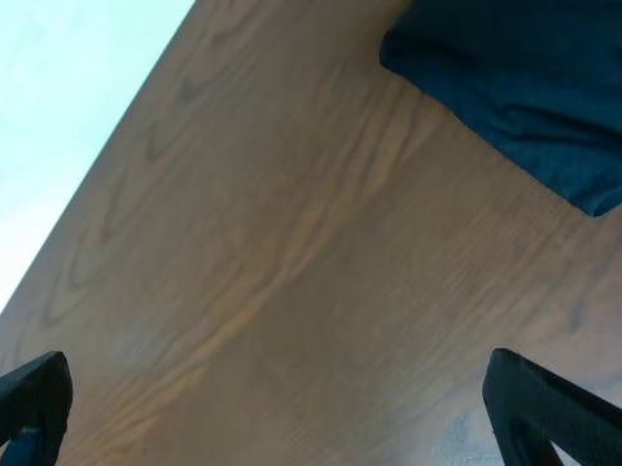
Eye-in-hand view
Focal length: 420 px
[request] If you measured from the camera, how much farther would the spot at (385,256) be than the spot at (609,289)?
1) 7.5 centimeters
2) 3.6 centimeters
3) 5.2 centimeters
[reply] 1
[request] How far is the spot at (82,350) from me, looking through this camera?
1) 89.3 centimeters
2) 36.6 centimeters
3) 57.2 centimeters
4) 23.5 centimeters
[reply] 3
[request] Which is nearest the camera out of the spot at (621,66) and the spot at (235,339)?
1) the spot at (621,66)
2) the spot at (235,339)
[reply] 1
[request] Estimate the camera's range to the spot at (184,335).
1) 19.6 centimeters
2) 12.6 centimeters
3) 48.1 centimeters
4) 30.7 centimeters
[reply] 3
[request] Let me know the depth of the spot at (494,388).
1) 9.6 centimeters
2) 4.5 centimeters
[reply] 1
